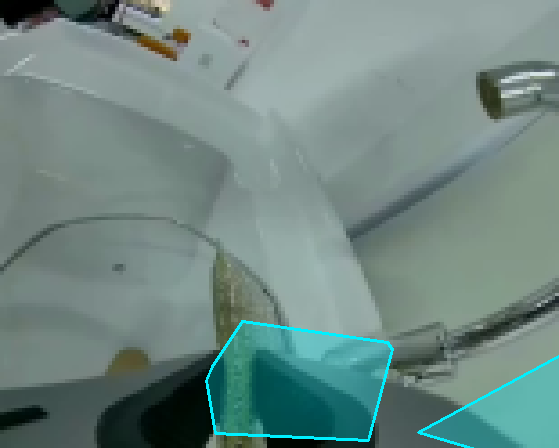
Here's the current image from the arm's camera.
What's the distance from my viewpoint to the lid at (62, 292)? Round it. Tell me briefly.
Around 5 inches.

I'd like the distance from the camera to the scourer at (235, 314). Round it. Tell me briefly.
About 4 inches from the camera.

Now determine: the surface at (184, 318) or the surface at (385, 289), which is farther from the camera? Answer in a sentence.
The surface at (385, 289) sits farther back.

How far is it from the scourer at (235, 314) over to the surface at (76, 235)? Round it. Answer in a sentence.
It's about 9 inches.

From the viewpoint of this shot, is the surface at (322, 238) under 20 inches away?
Yes.

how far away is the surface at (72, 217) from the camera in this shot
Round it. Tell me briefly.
Somewhere near 7 inches.

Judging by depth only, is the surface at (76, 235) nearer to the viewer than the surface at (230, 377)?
No.

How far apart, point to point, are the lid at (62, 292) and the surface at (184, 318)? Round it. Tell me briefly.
About 6 inches.

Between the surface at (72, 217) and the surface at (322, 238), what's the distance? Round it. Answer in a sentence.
It's about 13 inches.

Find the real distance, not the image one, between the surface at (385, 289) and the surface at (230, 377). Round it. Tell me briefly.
About 13 inches.

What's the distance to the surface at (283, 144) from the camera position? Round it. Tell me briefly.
Maybe 16 inches.

